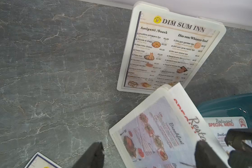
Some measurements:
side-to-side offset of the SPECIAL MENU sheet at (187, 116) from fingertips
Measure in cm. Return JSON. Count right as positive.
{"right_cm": 4.7}
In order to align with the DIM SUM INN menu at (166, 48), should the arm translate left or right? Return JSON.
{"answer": "right"}
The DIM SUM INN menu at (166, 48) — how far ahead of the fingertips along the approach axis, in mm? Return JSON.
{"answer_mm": 214}
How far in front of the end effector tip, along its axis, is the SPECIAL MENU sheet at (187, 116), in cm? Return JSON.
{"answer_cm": 6.6}
